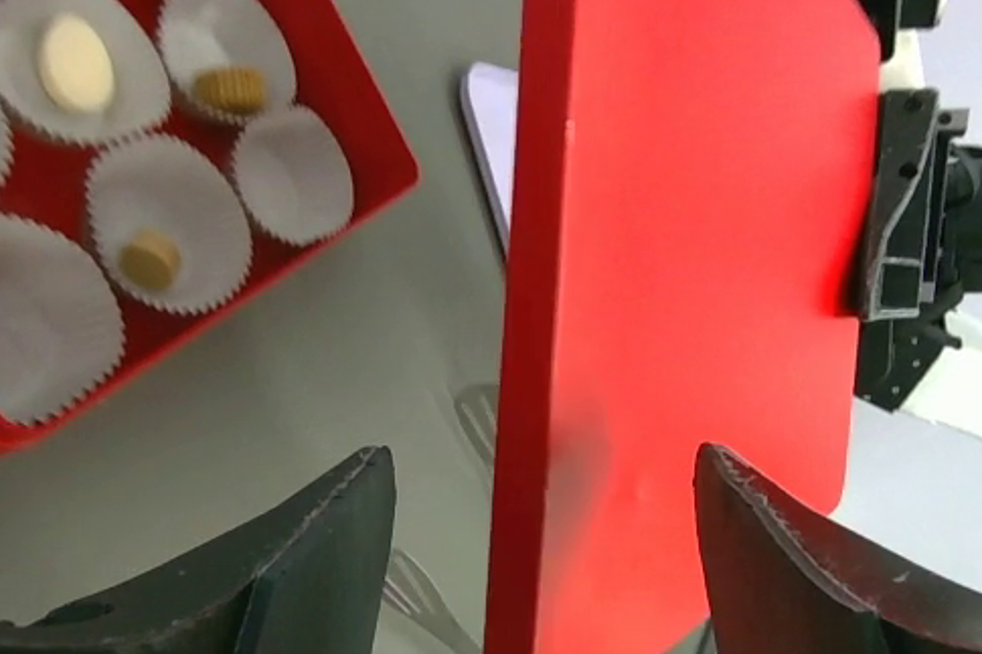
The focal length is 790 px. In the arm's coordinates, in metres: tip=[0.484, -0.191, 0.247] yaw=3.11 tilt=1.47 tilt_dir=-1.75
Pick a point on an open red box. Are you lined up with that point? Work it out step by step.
Open red box: at (375, 118)
Going straight down, the gripper lands at: (541, 463)
Offset right in the image: about 0.067 m (measured in the arm's xy plane; from this camera angle, the point appears left of the landing spot)
Offset up in the image: about 0.250 m
Image right, in the arm's axes = (cos(yaw), sin(yaw)) = (cos(3.11), sin(3.11)) = (-1.000, 0.032)
Image up, in the arm's axes = (-sin(yaw), cos(yaw)) = (-0.032, -1.000)
Move = offset right * image right + offset up * image up = 0.067 * (-1.000, 0.032) + 0.250 * (-0.032, -1.000) = (-0.075, -0.248) m
Target = tip + move = (0.484, -0.191) + (-0.075, -0.248) = (0.409, -0.439) m
Distance to move = sqrt((-0.075)^2 + (-0.248)^2) = 0.259 m
Lined up (within 0.02 m)? 0.259 >= 0.02, so no
